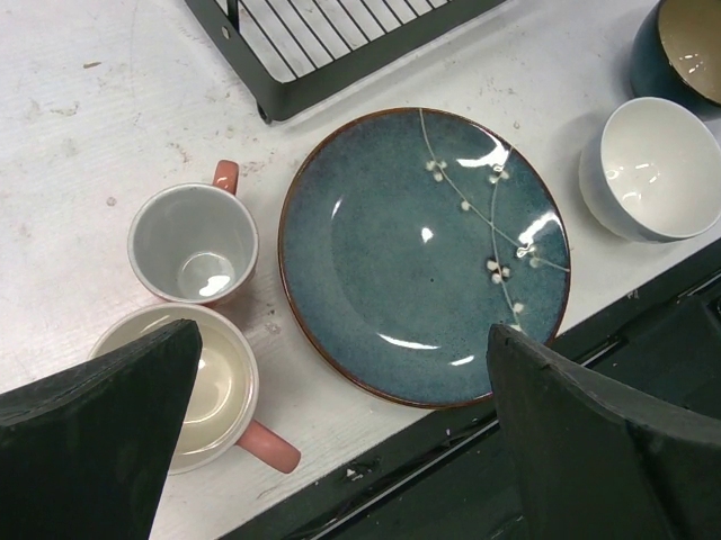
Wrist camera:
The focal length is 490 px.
- the dark bowl at (704, 50)-the teal plate closer to camera: The teal plate.
- the white bowl at (655, 185) real width: 11.2 centimetres.
